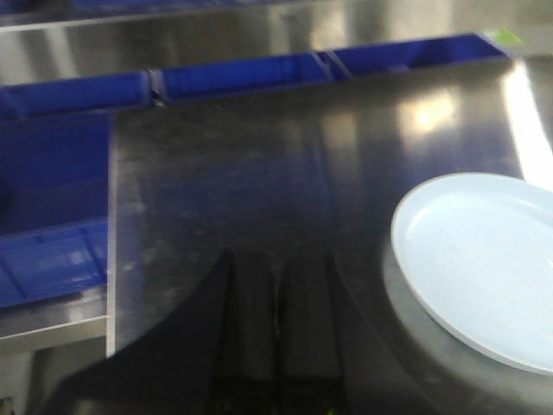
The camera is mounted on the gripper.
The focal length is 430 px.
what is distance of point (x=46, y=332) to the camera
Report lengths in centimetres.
roughly 77.5 centimetres

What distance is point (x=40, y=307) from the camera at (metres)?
roughly 0.797 metres

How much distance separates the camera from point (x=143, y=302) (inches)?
roughly 12.5 inches

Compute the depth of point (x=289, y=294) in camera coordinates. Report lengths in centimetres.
roughly 9.5 centimetres

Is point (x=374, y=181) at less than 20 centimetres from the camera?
no

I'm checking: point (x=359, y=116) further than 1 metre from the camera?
no

